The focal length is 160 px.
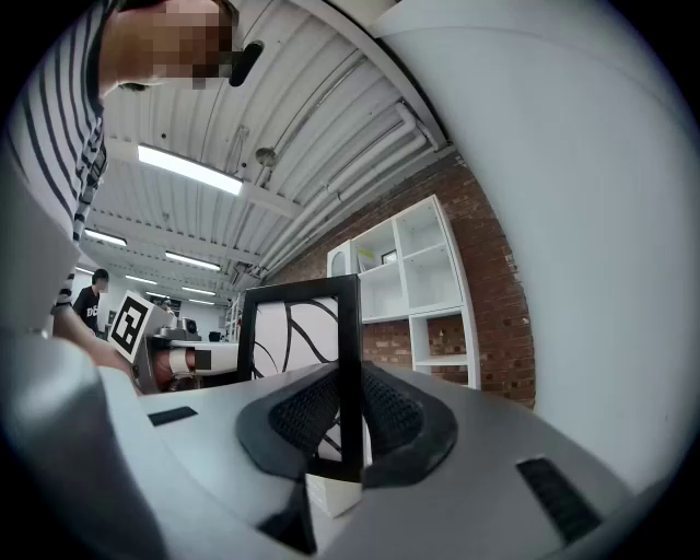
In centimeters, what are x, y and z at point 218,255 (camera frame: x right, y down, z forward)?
(-263.4, -54.1, 278.0)

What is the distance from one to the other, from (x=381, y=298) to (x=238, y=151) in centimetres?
189.1

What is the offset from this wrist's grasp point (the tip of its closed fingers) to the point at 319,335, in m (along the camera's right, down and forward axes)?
(-0.015, -0.014, 0.012)

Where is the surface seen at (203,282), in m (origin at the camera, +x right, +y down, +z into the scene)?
(-3.445, 0.008, 3.166)

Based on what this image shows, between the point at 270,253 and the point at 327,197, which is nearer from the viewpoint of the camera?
the point at 327,197

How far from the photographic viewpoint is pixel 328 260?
53.11 inches

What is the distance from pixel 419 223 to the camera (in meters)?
0.966

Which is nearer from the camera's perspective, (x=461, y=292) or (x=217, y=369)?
(x=217, y=369)

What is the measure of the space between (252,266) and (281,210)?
221.2cm

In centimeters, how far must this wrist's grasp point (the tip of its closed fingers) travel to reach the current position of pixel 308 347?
2.7

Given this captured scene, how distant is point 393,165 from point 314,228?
1150 mm

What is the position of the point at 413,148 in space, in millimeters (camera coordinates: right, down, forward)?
(452, -950, 939)

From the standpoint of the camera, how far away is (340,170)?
1.476 metres

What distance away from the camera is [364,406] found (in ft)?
0.322

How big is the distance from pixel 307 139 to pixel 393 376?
1.751 meters

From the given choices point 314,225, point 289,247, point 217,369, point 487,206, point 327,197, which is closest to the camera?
point 217,369

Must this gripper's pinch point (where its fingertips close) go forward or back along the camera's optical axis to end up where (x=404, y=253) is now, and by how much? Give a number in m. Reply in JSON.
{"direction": "forward", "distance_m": 0.782}

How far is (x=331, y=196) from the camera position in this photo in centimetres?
147.8

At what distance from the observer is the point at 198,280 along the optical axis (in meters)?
3.080

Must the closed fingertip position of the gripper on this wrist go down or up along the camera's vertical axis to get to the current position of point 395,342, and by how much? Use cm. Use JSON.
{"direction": "down", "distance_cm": 37.3}

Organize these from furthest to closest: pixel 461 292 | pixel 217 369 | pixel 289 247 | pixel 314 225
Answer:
pixel 289 247
pixel 314 225
pixel 461 292
pixel 217 369

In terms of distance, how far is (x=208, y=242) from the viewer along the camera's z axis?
264.2cm

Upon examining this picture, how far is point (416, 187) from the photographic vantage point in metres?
1.161

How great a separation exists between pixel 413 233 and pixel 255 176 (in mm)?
1748

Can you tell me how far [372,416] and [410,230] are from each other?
1.106 metres

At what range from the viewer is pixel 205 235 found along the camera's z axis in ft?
8.065

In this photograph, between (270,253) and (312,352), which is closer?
(312,352)
